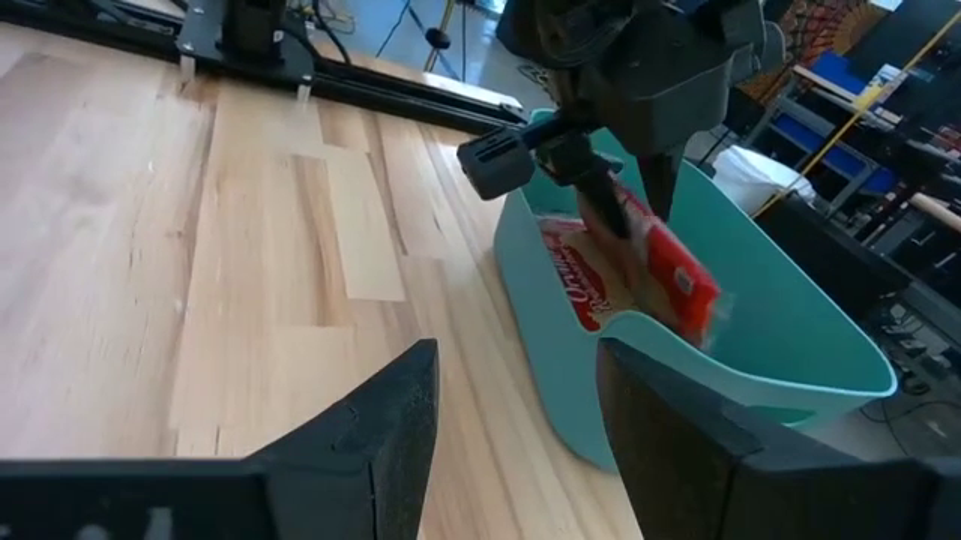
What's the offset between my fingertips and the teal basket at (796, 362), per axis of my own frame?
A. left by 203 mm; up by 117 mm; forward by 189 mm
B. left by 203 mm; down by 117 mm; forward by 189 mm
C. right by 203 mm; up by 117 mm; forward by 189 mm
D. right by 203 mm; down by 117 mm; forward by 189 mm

D.

